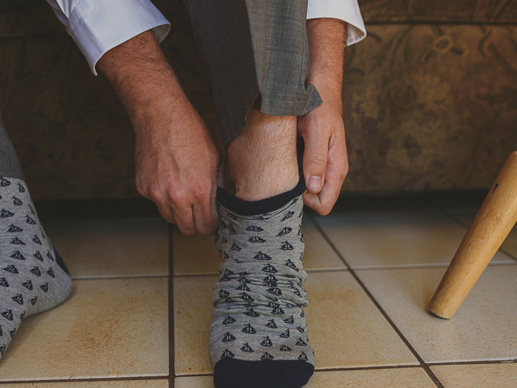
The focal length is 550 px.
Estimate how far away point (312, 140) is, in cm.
51.3
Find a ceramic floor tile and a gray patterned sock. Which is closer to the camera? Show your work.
Ceramic floor tile: pixel (324, 317), depth ~ 59.8 cm
Gray patterned sock: pixel (260, 300), depth ~ 52.6 cm
Compare the depths: 52.6 < 59.8
Closer: gray patterned sock
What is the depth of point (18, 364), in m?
0.527
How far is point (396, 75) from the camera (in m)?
0.735
